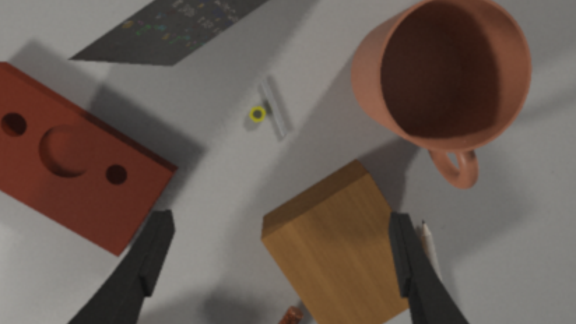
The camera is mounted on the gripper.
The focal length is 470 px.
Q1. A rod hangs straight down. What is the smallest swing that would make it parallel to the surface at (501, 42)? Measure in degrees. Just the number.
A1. 0

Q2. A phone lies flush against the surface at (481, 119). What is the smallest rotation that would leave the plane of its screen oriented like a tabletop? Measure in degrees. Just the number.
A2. 89

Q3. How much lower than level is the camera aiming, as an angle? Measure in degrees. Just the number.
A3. 79

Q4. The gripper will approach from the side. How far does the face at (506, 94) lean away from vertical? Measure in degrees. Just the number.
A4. 0

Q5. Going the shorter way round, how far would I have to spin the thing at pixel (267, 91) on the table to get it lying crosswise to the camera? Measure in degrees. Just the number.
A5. 68

